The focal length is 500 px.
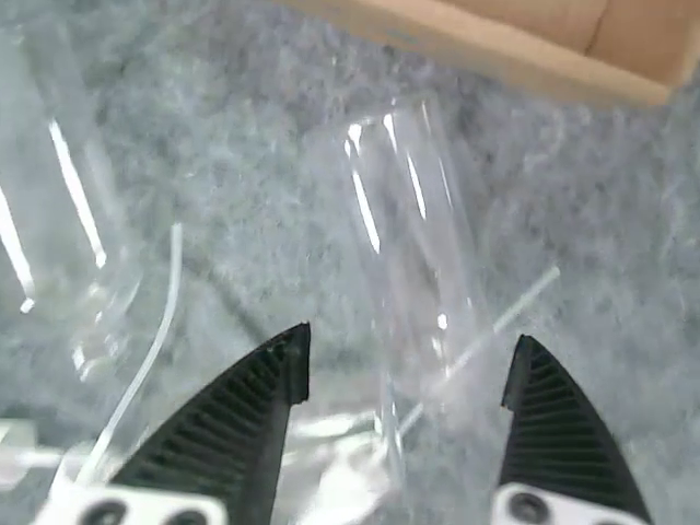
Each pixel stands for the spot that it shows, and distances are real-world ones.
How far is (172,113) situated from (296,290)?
76mm

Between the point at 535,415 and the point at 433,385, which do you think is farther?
the point at 433,385

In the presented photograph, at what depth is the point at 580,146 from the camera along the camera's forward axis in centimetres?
16.7

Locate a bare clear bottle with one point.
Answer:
[411, 220]

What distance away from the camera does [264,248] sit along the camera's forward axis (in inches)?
7.21

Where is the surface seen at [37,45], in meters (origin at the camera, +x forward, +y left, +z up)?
(0.162, 0.100, 0.070)

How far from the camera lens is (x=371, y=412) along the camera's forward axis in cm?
20.4

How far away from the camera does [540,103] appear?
0.168 meters

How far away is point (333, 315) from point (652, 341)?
12.5 centimetres

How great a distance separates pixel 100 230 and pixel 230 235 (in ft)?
0.153

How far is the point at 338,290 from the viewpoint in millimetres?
188

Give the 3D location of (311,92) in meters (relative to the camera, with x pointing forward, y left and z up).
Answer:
(0.164, 0.011, 0.055)

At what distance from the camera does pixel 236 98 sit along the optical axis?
0.549 ft

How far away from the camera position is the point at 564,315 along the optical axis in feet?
0.626

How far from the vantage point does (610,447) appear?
87 millimetres

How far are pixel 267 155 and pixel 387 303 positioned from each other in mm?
71

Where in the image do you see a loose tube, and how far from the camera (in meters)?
(153, 351), 0.196 meters

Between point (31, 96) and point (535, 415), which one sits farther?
point (31, 96)

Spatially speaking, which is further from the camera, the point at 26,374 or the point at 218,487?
the point at 26,374
